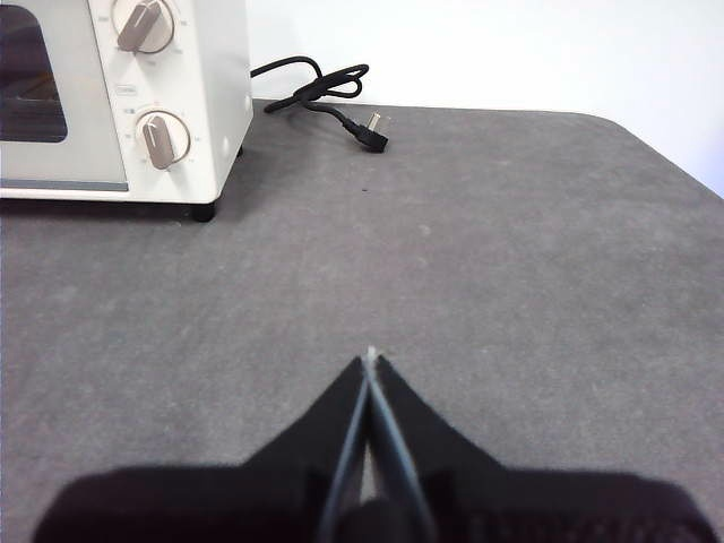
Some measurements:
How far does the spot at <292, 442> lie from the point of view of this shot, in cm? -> I'd estimate 8.5cm.
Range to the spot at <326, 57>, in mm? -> Maybe 691mm.
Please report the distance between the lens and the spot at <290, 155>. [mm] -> The spot at <290, 155> sits about 556mm away.
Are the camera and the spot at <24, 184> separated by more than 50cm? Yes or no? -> No
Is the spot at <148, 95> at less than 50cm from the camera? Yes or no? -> Yes
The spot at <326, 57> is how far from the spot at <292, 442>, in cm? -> They're about 68.5cm apart.
